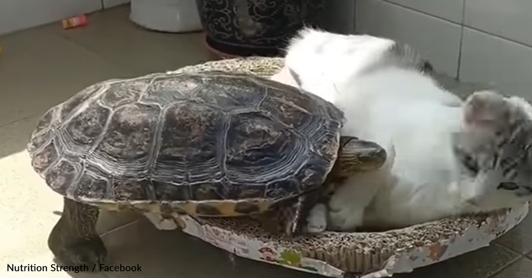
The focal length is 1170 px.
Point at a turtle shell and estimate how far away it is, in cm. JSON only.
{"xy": [186, 143], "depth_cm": 90.6}
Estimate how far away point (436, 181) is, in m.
0.90
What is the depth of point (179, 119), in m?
0.92
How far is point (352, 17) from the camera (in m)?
1.35
